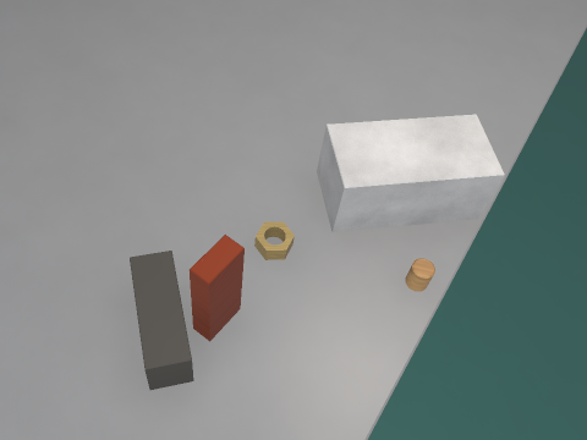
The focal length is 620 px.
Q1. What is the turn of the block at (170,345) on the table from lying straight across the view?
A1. Roughly 75 degrees

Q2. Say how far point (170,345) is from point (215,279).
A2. Roughly 70 mm

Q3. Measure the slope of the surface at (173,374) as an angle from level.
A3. Roughly 90 degrees

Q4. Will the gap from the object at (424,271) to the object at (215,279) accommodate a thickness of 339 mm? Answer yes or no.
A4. No

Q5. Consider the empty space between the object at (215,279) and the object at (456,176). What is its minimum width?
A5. Roughly 123 mm

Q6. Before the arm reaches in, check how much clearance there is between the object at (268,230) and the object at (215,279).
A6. Roughly 55 mm

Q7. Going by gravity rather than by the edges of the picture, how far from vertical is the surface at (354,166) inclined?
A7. Roughly 90 degrees

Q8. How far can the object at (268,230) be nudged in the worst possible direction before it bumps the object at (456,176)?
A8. Roughly 42 mm

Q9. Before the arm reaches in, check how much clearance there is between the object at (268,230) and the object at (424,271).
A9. Roughly 111 mm

